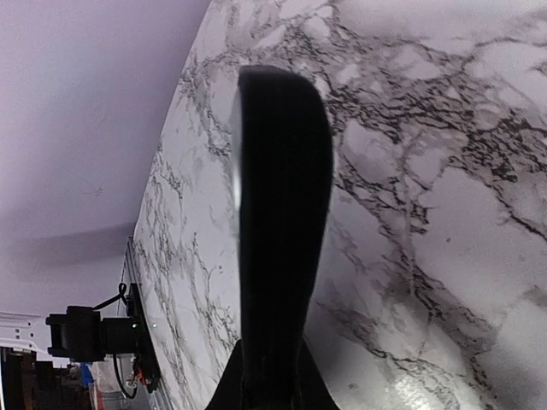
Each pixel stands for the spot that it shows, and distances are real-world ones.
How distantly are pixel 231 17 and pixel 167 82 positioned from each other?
207mm

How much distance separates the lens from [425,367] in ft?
0.309

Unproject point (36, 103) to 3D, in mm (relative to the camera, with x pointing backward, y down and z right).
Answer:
(-366, -165, -382)

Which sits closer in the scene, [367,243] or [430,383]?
[430,383]

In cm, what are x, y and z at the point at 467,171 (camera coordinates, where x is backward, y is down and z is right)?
(-9.3, -1.2, 7.6)

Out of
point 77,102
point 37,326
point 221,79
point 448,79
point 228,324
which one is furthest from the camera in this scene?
point 77,102

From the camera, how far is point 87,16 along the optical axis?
13.37 inches

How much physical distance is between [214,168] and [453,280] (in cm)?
21.7

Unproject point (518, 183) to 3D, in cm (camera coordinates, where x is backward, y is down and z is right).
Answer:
(-7.7, -0.7, 8.8)

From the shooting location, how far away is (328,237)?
5.84 inches

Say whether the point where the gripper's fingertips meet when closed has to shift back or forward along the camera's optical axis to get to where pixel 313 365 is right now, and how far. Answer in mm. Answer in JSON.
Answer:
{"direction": "back", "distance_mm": 20}

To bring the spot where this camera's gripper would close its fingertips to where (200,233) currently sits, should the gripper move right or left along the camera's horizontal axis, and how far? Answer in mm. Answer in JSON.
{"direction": "left", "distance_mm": 64}

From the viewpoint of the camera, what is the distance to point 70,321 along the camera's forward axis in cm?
35.4

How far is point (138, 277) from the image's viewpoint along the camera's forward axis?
0.476m

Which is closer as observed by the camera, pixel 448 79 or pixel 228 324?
pixel 448 79

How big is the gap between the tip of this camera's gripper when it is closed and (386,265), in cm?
6.2

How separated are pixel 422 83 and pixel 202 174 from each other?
224 millimetres

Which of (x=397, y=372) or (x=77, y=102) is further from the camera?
(x=77, y=102)

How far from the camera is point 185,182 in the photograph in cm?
32.6

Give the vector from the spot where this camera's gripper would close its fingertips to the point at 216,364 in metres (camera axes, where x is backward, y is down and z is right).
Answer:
(-0.130, 0.086, -0.044)

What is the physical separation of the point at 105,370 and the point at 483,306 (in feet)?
2.684

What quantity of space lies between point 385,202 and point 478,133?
0.166ft

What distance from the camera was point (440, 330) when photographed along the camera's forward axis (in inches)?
3.66

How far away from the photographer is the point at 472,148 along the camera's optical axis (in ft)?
0.304

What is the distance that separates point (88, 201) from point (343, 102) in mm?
520

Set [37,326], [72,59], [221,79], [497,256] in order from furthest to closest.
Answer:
[72,59] → [37,326] → [221,79] → [497,256]

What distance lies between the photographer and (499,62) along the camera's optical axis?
82 millimetres
